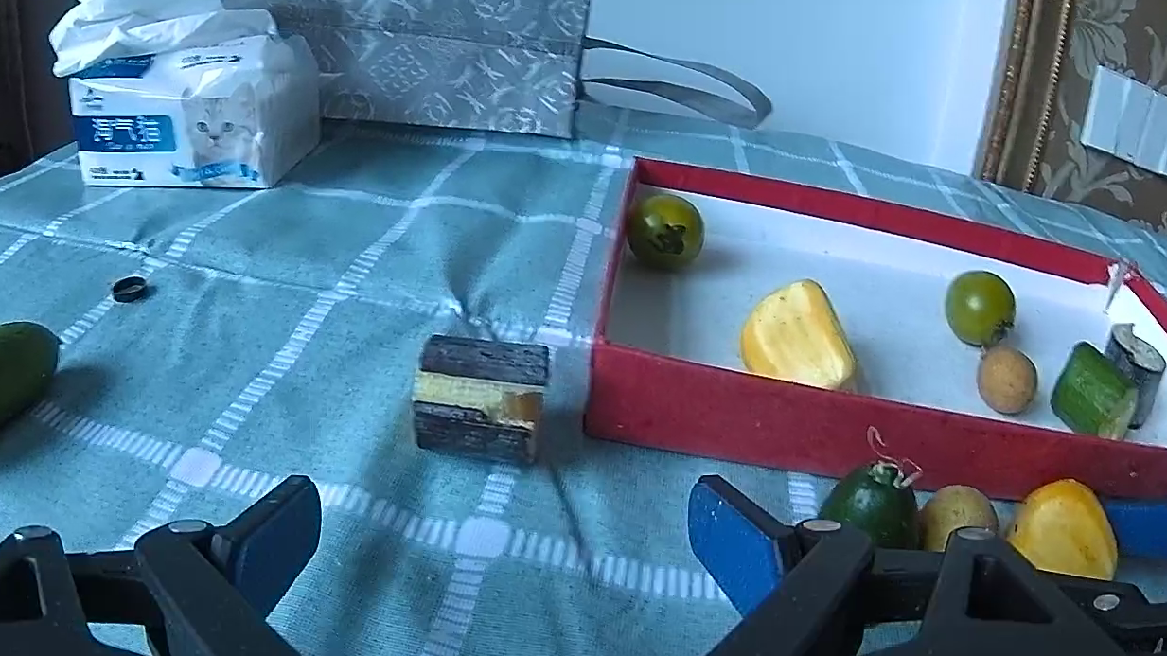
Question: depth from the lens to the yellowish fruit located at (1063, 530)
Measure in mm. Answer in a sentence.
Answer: From the viewpoint of this photo, the yellowish fruit located at (1063, 530) is 151 millimetres away.

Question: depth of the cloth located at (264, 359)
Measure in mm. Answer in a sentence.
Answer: From the viewpoint of this photo, the cloth located at (264, 359) is 242 millimetres away.

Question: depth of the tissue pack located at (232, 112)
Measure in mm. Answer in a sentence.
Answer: From the viewpoint of this photo, the tissue pack located at (232, 112) is 346 millimetres away.

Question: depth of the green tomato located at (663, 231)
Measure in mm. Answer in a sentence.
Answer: From the viewpoint of this photo, the green tomato located at (663, 231) is 297 millimetres away.

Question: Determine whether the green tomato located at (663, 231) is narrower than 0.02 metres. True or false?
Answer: false

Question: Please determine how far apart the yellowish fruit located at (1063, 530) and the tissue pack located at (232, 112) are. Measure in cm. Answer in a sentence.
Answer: The direct distance between the yellowish fruit located at (1063, 530) and the tissue pack located at (232, 112) works out to 40.1 centimetres.

